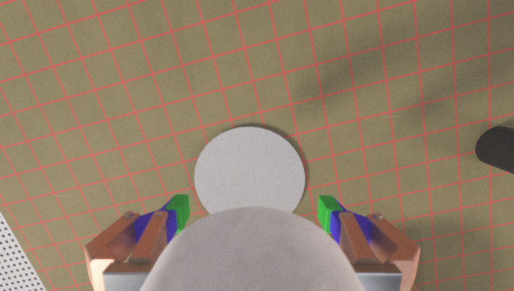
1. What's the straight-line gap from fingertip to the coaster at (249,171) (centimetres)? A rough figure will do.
7 cm
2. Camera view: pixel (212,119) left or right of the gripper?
left
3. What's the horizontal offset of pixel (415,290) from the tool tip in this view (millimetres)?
right 139 mm
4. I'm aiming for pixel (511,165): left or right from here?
right
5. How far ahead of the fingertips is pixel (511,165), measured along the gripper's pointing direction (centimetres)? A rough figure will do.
3 cm
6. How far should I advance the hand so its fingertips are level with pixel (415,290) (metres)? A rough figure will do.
0.04 m
